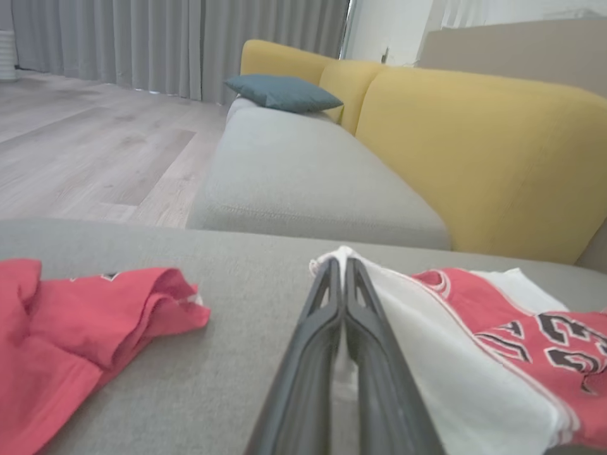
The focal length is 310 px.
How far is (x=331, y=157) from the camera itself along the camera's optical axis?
2.913 ft

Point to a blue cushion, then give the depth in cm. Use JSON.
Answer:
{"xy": [285, 93], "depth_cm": 157.9}

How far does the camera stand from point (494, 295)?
0.327 metres

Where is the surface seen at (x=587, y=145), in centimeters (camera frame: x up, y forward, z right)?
(16.1, 52.7, 54.4)

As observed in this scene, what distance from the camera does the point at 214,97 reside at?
347.4cm

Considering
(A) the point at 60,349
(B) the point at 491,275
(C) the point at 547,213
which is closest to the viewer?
(A) the point at 60,349

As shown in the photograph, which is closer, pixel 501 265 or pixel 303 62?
pixel 501 265

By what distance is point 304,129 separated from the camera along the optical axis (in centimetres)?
118.5

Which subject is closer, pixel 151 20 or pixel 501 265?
pixel 501 265

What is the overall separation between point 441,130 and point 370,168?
8.84 inches

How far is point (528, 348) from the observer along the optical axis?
233 millimetres

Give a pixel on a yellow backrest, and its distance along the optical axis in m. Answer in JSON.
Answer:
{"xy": [493, 164], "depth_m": 0.630}

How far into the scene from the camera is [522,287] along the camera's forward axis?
0.387m

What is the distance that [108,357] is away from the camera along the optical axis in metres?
0.203

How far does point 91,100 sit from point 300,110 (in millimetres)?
1852

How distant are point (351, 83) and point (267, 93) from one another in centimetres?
49.3

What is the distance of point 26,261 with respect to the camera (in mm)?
259

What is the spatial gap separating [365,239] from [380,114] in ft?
2.817

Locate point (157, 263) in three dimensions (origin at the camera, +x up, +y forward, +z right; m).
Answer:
(-0.038, 0.333, -0.149)
